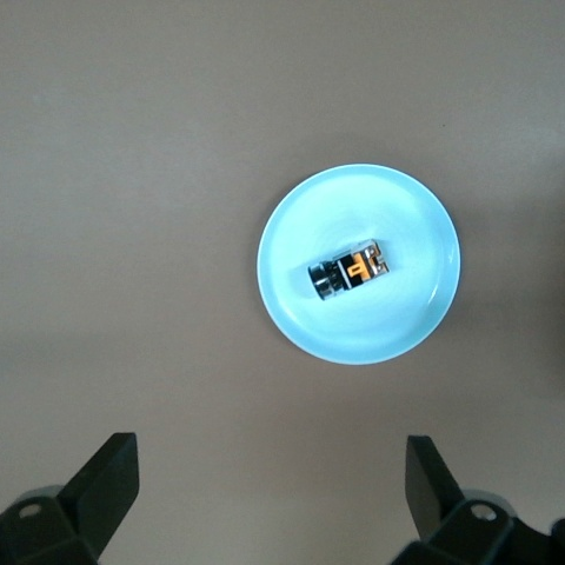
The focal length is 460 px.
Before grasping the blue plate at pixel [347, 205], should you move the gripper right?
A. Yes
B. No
A. Yes
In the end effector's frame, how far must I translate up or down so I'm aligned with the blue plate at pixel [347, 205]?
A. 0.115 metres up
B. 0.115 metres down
A. 0.115 metres up
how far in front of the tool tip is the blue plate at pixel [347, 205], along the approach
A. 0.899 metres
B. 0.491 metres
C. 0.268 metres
C. 0.268 metres
